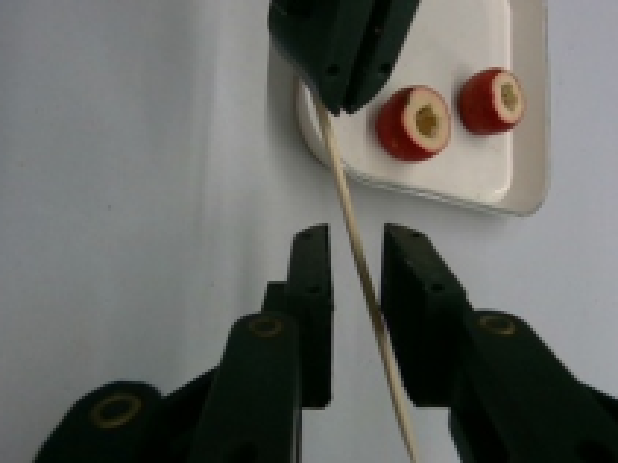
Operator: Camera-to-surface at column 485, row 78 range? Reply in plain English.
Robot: Looking through the camera, the surface at column 485, row 78 is about 190 mm away.
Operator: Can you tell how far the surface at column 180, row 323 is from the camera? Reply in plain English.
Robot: In camera coordinates, the surface at column 180, row 323 has a depth of 127 mm.
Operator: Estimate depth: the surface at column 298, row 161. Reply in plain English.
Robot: The surface at column 298, row 161 sits 155 mm from the camera.
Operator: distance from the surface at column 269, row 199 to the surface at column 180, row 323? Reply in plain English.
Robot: A string stretched from the surface at column 269, row 199 to the surface at column 180, row 323 would measure 50 mm.
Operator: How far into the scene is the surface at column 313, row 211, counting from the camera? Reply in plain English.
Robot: The surface at column 313, row 211 sits 157 mm from the camera.
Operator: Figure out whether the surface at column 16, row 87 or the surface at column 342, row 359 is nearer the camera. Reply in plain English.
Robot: Between the surface at column 342, row 359 and the surface at column 16, row 87, the one that comes first in depth is the surface at column 16, row 87.
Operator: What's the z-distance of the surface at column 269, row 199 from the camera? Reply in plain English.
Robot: Looking through the camera, the surface at column 269, row 199 is about 147 mm away.
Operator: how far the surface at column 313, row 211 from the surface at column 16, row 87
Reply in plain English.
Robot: distance from the surface at column 313, row 211 to the surface at column 16, row 87 is roughly 95 mm
